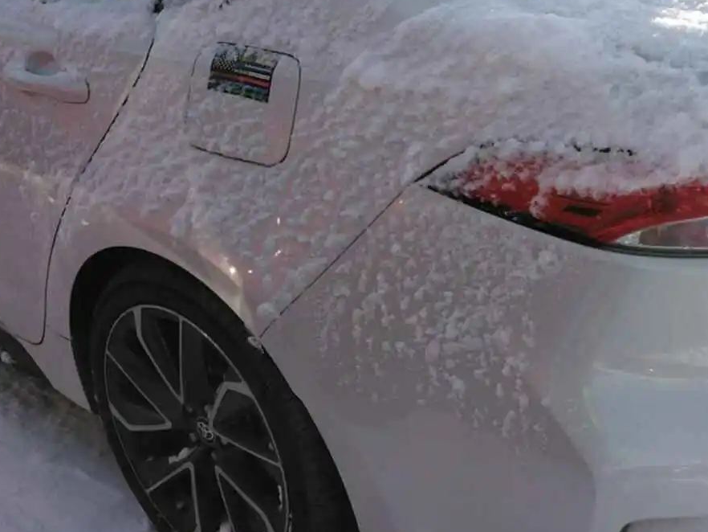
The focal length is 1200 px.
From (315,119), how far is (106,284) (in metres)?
0.71

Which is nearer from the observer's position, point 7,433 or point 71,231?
point 71,231

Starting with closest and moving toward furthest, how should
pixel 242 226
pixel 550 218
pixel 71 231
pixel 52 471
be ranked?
pixel 550 218 < pixel 242 226 < pixel 71 231 < pixel 52 471

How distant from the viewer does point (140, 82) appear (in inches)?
85.1

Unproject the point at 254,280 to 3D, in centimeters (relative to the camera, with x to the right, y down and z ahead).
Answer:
(-17, 2, 198)

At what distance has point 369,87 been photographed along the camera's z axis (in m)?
1.83

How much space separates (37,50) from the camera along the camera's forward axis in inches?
92.6

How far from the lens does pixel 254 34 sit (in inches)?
78.5

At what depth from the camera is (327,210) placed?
1882mm

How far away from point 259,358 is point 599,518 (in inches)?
24.7

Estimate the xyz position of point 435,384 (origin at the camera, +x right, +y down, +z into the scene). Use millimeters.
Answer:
(120, 176, 1821)

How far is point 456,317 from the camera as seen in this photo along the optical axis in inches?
69.9

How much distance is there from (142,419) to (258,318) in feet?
1.90

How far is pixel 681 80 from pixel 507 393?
501 mm

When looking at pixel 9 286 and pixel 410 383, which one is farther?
pixel 9 286

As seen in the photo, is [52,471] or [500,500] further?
[52,471]

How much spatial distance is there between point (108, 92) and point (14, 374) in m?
1.27

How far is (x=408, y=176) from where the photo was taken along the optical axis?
179 centimetres

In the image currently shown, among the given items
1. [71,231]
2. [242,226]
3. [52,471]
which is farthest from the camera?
[52,471]

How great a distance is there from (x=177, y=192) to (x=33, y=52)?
525 mm

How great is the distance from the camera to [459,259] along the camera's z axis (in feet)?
5.76

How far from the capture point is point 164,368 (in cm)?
233

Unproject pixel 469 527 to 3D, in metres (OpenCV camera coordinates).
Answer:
(0.18, 0.41, 1.92)
